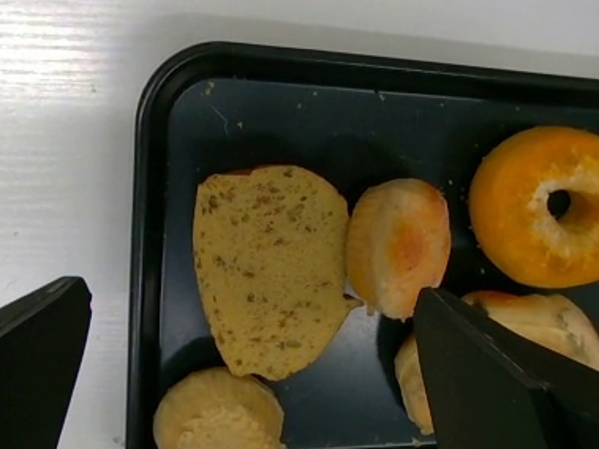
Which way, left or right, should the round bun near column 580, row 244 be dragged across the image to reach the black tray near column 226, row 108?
Left
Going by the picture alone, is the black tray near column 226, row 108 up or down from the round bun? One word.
Up
